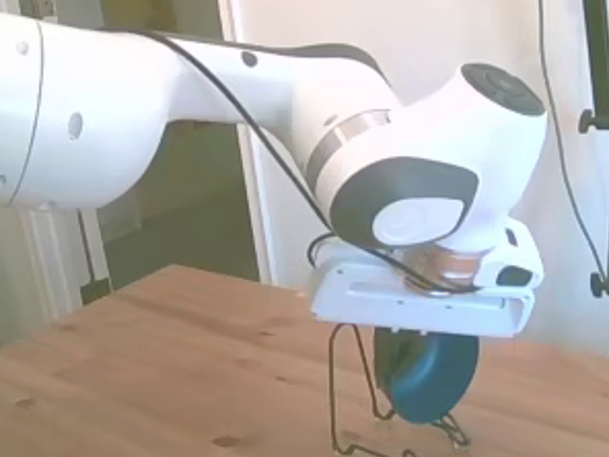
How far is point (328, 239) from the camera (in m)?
0.674
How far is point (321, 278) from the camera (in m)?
0.682
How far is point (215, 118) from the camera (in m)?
0.606
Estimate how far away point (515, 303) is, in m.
0.703
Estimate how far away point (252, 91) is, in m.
0.605
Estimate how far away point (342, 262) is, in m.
0.671
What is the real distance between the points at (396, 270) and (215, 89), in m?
0.221
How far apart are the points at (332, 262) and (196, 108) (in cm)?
18.0
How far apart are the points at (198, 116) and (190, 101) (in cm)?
2.0
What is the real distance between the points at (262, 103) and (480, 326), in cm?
28.8
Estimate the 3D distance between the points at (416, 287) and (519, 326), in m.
0.115
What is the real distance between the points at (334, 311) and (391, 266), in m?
0.070
